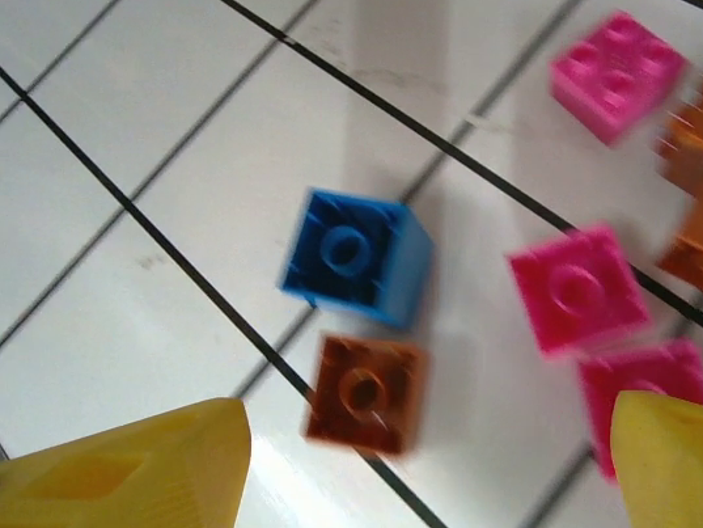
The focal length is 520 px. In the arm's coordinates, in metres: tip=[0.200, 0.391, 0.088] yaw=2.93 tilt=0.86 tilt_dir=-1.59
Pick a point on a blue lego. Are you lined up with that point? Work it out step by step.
Blue lego: pixel (354, 256)
Where the gripper would land if lowered straight down: (480, 427)
Error right in the image ≈ -0.029 m
Error up in the image ≈ 0.047 m
Image right, in the arm's axes = (cos(yaw), sin(yaw)) = (cos(2.93), sin(2.93)) = (-0.978, 0.210)
Image up, in the arm's axes = (-sin(yaw), cos(yaw)) = (-0.210, -0.978)
Move = error right × image right + error up × image up = -0.029 × (-0.978, 0.210) + 0.047 × (-0.210, -0.978) = (0.018, -0.052) m
Goal = tip + move = (0.200, 0.391) + (0.018, -0.052) = (0.218, 0.339) m
Length of the move = √(0.018² + (-0.052)²) = 0.055 m
Lined up (within 0.02 m)? 0.055 ≥ 0.02, so no
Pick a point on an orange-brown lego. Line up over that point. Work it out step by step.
Orange-brown lego: pixel (367, 393)
Where the gripper would land if lowered straight down: (480, 427)
Error right in the image ≈ -0.032 m
Error up in the image ≈ 0.010 m
Image right, in the arm's axes = (cos(yaw), sin(yaw)) = (cos(2.93), sin(2.93)) = (-0.978, 0.210)
Image up, in the arm's axes = (-sin(yaw), cos(yaw)) = (-0.210, -0.978)
Move = error right × image right + error up × image up = -0.032 × (-0.978, 0.210) + 0.010 × (-0.210, -0.978) = (0.029, -0.017) m
Goal = tip + move = (0.200, 0.391) + (0.029, -0.017) = (0.229, 0.374) m
Length of the move = √(0.029² + (-0.017)²) = 0.034 m
Lined up before moving (within 0.02 m)? 0.034 ≥ 0.02, so no
